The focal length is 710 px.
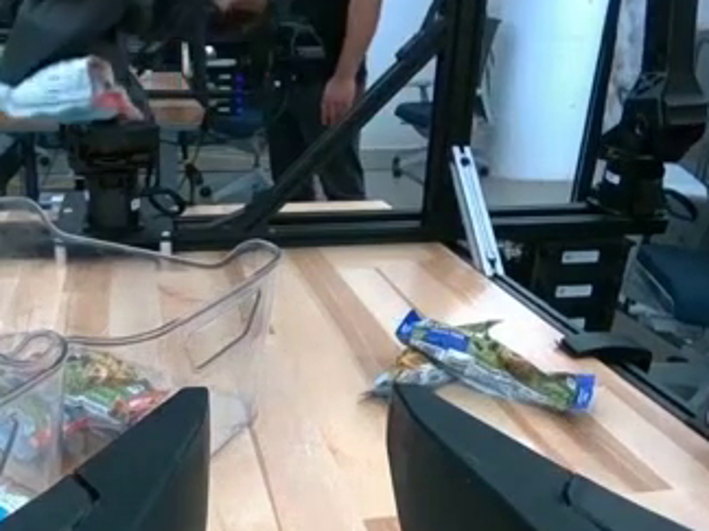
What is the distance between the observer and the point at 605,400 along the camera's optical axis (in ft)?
1.65

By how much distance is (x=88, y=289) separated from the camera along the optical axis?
62.5 cm

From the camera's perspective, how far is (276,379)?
49.3cm

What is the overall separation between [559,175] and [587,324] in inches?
115.79

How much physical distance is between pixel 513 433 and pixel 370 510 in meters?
0.12

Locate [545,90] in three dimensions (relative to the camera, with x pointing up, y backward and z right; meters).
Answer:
(0.857, -3.714, 0.916)

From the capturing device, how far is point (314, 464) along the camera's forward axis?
40.4 cm

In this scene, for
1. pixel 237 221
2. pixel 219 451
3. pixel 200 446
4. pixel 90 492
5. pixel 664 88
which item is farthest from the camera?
pixel 664 88

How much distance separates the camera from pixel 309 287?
668mm

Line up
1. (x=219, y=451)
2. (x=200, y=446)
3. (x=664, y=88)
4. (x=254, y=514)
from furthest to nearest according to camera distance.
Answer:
(x=664, y=88) → (x=219, y=451) → (x=254, y=514) → (x=200, y=446)

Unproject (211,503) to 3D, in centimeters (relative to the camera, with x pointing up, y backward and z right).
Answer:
(-12.5, -36.0, -7.5)

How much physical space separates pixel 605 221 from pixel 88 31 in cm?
66.6

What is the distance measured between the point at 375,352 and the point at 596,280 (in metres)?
0.44

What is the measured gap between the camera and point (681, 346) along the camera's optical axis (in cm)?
186.1

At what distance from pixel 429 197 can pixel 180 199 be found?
0.920 ft

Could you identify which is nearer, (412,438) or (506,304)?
(412,438)

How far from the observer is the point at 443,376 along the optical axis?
1.616ft

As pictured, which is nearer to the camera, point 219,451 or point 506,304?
point 219,451

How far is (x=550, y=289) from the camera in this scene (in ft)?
2.90

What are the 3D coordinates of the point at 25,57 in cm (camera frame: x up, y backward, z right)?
(11.2, -35.9, -17.6)

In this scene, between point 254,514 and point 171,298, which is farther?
point 171,298

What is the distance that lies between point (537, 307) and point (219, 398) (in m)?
0.34

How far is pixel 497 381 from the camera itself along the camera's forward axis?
48.7cm
